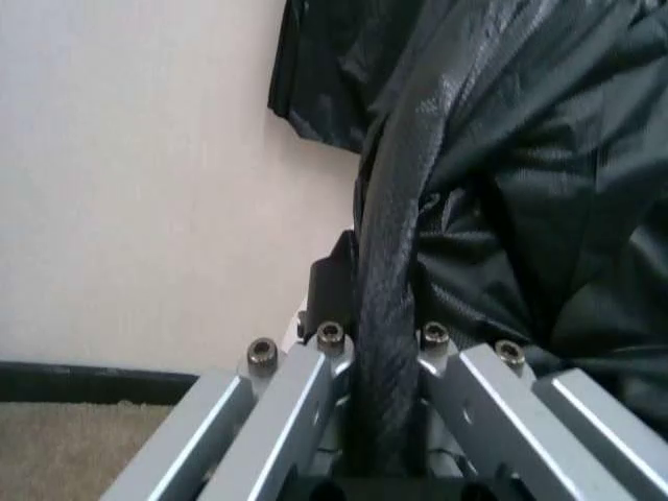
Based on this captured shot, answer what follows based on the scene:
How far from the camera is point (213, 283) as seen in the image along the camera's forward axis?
50.6cm

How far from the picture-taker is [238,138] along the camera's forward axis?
43.6 centimetres

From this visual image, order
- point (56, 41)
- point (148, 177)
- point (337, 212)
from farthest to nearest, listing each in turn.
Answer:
point (337, 212) > point (148, 177) > point (56, 41)

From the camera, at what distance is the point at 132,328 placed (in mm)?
504

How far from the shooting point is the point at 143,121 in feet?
1.32

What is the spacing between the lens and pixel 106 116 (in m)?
0.39

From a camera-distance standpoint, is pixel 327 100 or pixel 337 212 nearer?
pixel 327 100

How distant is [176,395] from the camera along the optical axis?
1.807 ft

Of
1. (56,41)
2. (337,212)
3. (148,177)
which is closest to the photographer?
(56,41)

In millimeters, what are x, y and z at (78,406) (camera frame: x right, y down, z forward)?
(-380, 172, 511)

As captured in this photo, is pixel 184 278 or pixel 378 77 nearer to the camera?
pixel 378 77

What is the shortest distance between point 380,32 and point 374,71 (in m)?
0.03

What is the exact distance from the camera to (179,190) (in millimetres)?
444

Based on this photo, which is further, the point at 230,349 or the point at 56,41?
the point at 230,349

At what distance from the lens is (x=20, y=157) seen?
390 mm

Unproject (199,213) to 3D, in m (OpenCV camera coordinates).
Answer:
(-0.177, -0.042, 0.461)

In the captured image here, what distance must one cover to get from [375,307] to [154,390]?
0.56 metres

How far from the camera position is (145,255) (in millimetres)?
466

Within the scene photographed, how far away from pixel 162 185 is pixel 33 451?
12.56 inches

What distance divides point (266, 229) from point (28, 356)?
36.6 centimetres

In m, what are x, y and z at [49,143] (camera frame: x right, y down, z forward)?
(-0.324, -0.096, 0.391)

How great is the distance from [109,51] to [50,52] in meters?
0.06

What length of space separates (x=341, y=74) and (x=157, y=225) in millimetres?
284
